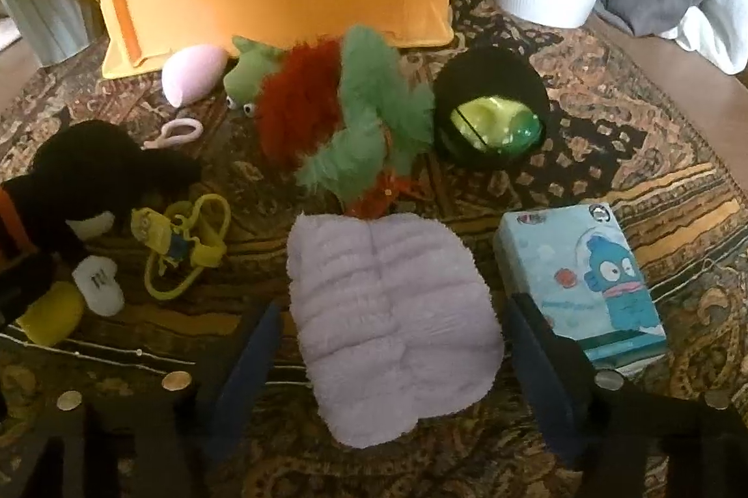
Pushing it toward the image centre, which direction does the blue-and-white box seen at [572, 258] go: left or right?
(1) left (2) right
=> (1) left
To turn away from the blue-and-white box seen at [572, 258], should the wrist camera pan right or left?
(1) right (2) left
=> (2) left
